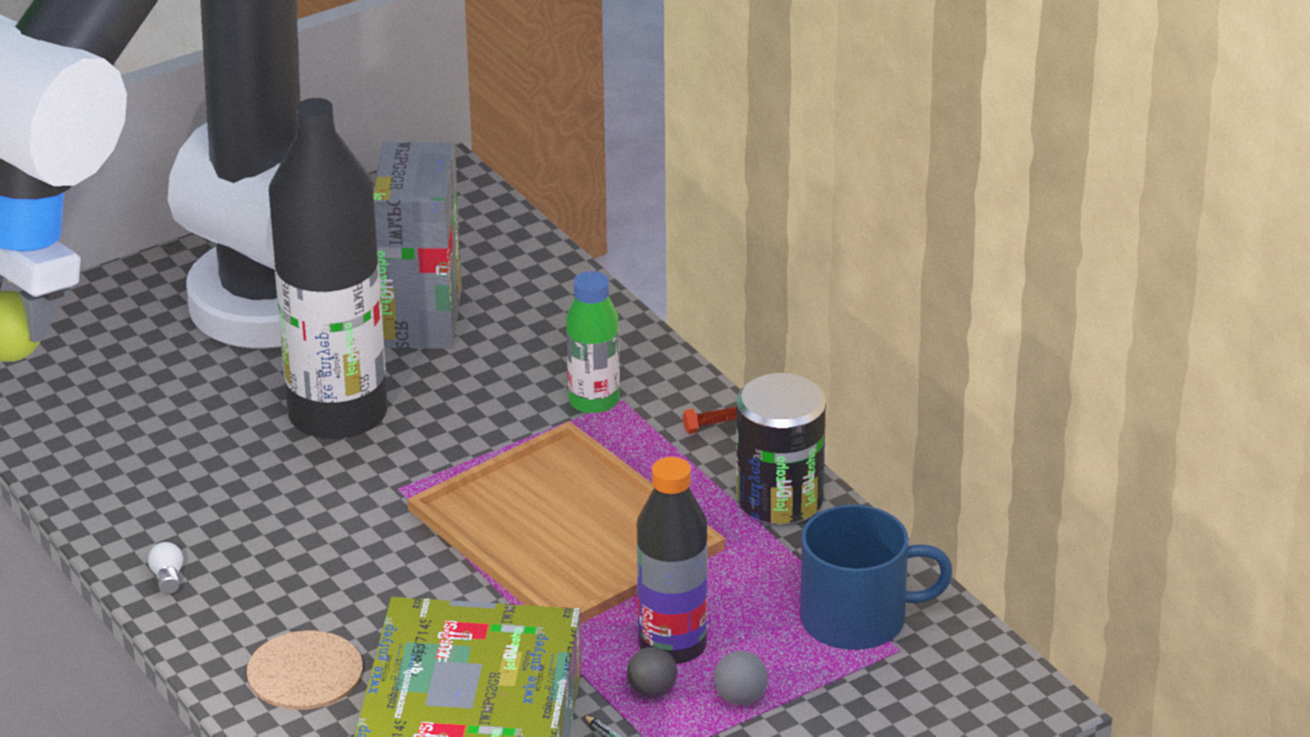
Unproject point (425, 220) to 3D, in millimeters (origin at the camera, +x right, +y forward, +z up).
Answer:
(-201, 3109, 130)

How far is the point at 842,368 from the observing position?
11.448 feet

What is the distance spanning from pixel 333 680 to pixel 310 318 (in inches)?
13.81

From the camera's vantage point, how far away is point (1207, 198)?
2875 mm

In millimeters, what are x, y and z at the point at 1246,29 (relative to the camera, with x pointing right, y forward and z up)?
(460, 2758, 264)

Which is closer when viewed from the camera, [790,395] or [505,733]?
[505,733]

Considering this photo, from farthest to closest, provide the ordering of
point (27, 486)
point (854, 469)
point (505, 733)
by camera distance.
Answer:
point (854, 469) → point (27, 486) → point (505, 733)

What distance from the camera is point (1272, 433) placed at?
290.5 cm

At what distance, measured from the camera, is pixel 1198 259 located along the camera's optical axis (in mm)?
2914

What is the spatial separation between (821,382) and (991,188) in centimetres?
44.5

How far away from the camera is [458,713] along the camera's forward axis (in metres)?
2.690

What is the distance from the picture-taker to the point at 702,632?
2829 millimetres

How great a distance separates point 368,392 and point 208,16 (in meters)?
0.351

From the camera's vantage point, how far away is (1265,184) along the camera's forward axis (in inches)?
110.32

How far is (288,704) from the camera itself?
279.3cm

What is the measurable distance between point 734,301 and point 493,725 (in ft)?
3.408
